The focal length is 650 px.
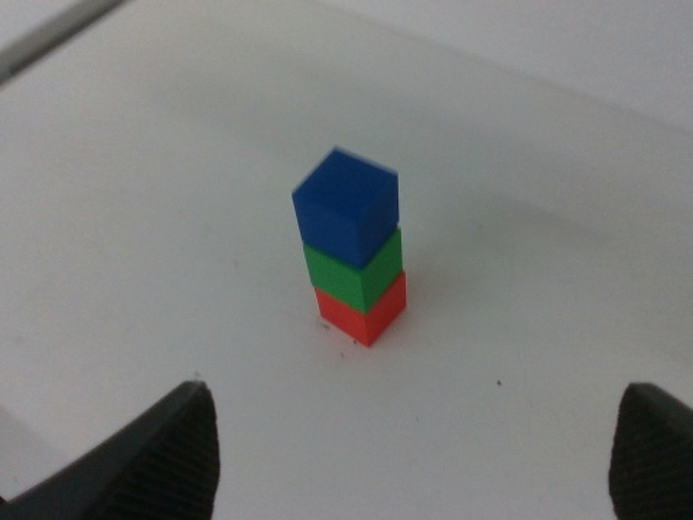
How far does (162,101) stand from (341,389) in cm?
37.3

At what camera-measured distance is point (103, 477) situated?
8.4cm

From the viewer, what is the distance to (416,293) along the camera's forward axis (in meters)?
0.54

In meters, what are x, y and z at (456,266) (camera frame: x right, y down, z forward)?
(0.094, 0.006, 0.555)

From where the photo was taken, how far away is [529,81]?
67.7cm

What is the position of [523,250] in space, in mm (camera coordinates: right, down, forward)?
(153, -8, 559)

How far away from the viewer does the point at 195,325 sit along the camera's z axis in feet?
1.77

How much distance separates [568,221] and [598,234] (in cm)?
2.8

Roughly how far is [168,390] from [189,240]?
141 mm

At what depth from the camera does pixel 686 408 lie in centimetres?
10.2

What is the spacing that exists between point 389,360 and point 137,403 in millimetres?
193

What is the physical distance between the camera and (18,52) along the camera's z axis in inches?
31.13

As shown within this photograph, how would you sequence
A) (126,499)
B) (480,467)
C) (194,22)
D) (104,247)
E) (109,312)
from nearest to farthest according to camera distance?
1. (126,499)
2. (480,467)
3. (109,312)
4. (104,247)
5. (194,22)

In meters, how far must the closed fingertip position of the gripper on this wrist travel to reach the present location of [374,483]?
0.36

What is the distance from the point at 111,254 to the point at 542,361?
0.38m

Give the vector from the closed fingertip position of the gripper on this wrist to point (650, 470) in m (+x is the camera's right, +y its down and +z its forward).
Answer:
(0.035, 0.002, -0.018)

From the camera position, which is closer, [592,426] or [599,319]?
[592,426]

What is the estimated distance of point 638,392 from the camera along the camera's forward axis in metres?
0.11

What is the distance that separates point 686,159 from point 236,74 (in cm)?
46.2

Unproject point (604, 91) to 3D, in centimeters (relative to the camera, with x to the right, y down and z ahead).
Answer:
(26.0, -17.0, 65.0)

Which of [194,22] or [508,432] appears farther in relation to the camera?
[194,22]

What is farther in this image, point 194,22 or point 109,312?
point 194,22

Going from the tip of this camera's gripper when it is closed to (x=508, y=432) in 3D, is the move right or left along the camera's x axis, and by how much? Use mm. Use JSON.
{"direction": "right", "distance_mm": 105}

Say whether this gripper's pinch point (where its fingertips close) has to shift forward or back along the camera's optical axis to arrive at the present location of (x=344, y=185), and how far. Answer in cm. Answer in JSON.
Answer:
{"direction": "forward", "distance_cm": 29.7}

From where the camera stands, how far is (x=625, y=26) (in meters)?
0.59

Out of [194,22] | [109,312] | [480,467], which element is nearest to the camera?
[480,467]

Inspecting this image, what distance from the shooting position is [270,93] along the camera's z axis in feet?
2.25
